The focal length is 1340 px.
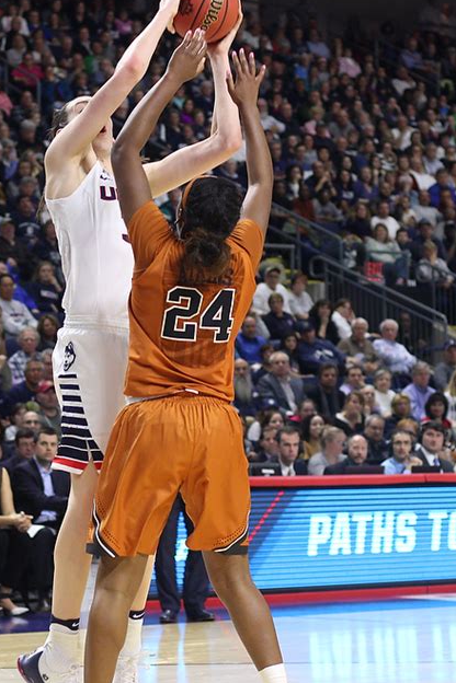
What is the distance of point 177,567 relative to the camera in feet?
33.0

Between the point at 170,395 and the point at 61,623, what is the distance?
1.17 metres

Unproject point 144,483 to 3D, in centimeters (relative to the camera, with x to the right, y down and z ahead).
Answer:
(-28, 47, 445)

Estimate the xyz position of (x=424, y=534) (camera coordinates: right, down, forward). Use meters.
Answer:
(1.65, 1.62, 11.22)

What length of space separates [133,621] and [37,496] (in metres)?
5.26

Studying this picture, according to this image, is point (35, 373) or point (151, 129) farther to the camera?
point (35, 373)

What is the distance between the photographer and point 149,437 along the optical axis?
4467 mm

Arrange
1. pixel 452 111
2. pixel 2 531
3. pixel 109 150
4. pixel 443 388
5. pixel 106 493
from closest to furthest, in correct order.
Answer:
pixel 106 493 < pixel 109 150 < pixel 2 531 < pixel 443 388 < pixel 452 111

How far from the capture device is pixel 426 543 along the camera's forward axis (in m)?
11.2

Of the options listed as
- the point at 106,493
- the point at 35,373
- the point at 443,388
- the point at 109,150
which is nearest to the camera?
the point at 106,493

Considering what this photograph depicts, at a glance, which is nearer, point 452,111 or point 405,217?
point 405,217

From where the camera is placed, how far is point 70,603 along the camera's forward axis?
5144 millimetres

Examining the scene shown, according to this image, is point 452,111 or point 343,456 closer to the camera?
point 343,456

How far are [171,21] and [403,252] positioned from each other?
13593 mm

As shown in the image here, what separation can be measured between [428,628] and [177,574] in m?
2.12

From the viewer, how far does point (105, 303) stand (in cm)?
512

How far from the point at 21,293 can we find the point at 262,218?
9539 millimetres

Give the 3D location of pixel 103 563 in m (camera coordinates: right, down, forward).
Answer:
(-0.42, 0.75, 4.51)

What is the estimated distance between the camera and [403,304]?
18230mm

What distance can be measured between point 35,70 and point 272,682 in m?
14.3

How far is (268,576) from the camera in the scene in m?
10.5

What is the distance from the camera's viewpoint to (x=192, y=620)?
9.56m

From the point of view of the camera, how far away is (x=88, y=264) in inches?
203
